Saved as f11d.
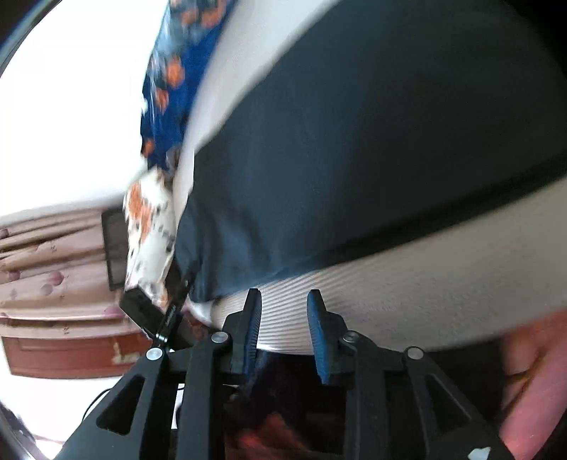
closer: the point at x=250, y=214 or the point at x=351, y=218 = The point at x=351, y=218
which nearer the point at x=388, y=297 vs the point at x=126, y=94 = The point at x=388, y=297
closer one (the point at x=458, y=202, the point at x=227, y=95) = The point at x=458, y=202
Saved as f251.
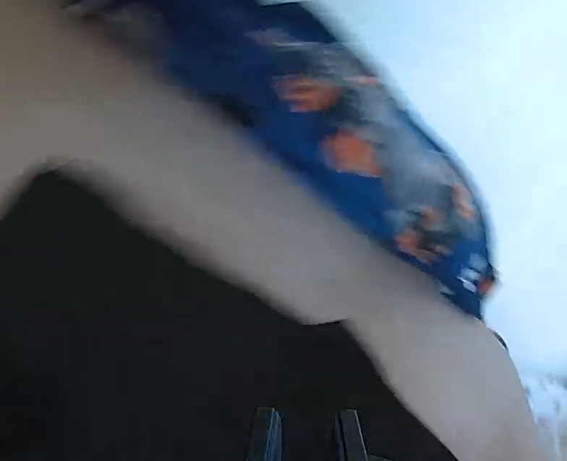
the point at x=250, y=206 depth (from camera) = 0.447m
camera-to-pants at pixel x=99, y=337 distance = 0.197m
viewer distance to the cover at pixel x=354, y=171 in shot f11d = 0.103m
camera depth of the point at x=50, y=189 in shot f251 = 0.215m
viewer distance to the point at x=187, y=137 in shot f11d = 0.521m
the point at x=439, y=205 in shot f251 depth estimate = 0.676m
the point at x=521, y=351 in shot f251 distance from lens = 1.105m
